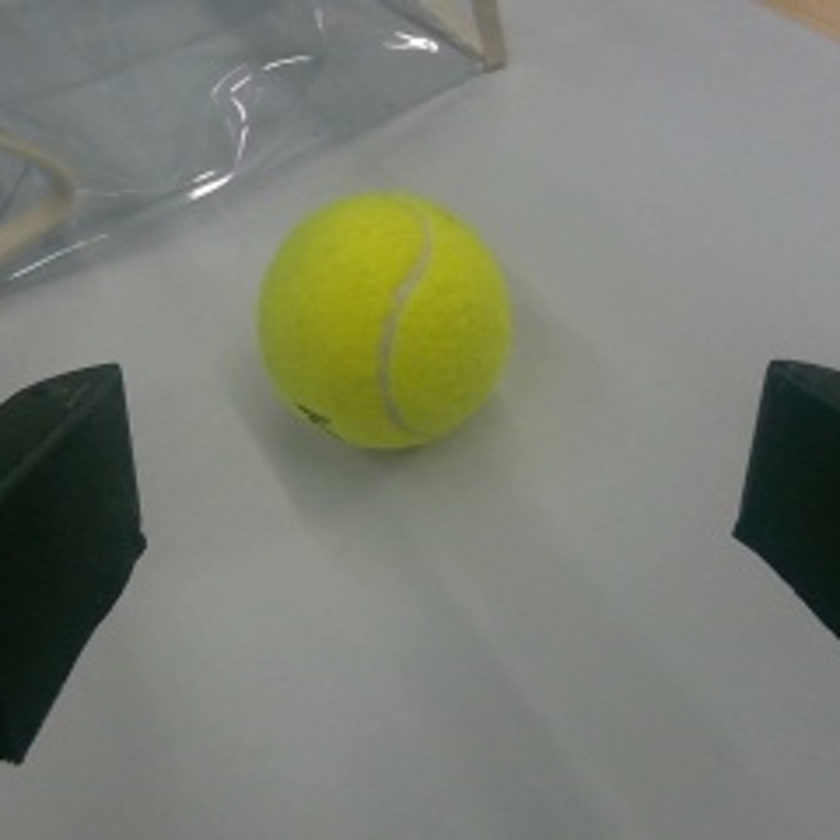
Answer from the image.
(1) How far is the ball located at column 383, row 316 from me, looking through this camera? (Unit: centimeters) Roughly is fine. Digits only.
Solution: 18
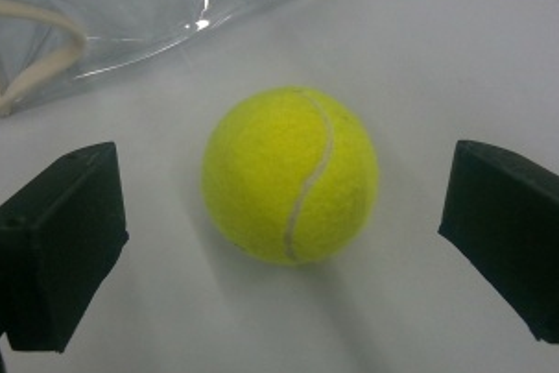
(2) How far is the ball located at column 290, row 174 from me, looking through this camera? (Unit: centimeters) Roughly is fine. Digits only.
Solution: 13
